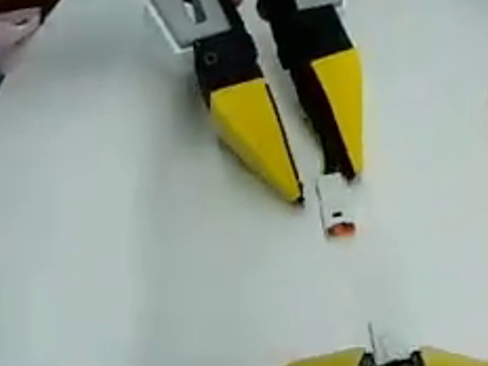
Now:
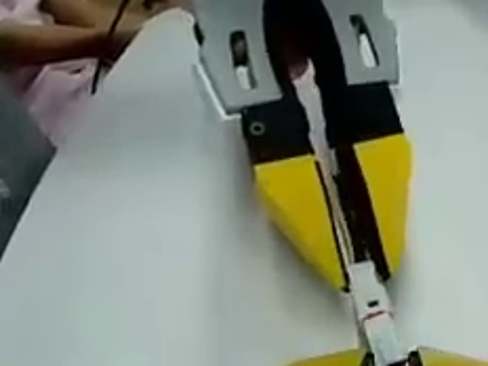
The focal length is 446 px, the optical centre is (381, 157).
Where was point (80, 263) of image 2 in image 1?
[25, 163]
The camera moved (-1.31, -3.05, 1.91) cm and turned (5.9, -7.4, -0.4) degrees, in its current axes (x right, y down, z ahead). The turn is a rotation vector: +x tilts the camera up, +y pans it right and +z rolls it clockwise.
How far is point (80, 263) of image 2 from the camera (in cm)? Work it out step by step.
Same point in image 1: (25, 163)
Lens distortion: too large to triangulate
Depth ≈ 17.3 cm
